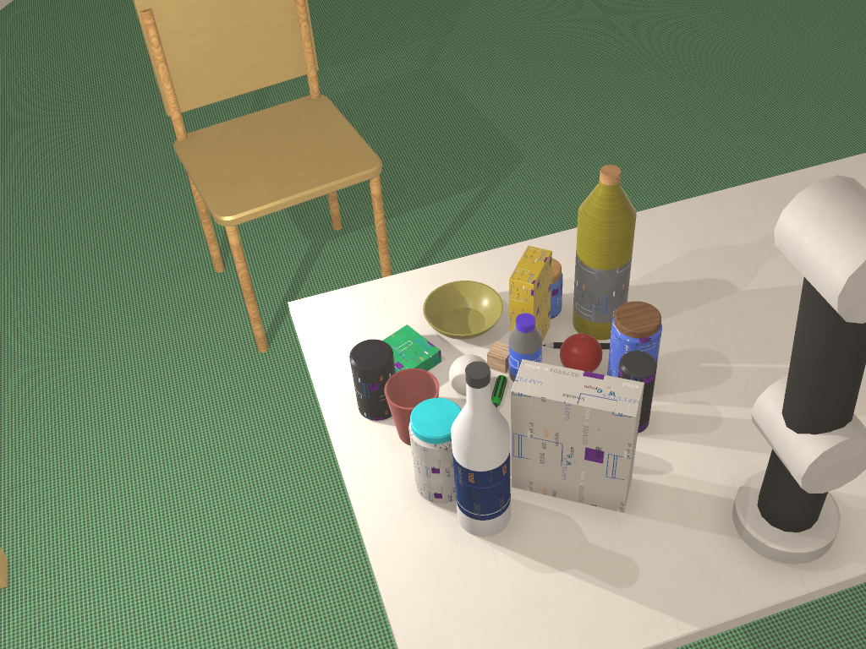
Quick one: depth of point x=648, y=406? Report lengths in feet. A rough figure will do. Digits only. 5
I'd like to know the distance between the bottle at x=481, y=458 and the box at x=532, y=288. Report lengths in feet. A rough figure will do. Digits only. 1
How far is point x=87, y=141 located from the block at x=499, y=357? Report lengths in feet. A rough figure will do. Digits only. 8
Please give distance of point x=383, y=62 from point x=657, y=316. Report lengths in feet. A rough figure will do. Digits only. 8
Which one is more distant from the lens: the bottle at x=481, y=458 or the box at x=532, y=288? box
How far is point x=519, y=127 from me, looking through this camera? Report lengths in feet. A rough figure will do. Digits only. 11
